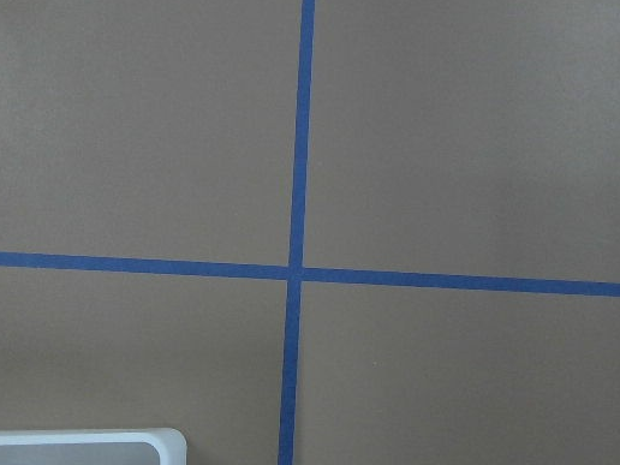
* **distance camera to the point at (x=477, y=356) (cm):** 39
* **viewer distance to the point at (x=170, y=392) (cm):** 38
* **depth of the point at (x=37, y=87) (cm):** 42
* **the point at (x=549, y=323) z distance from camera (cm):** 40
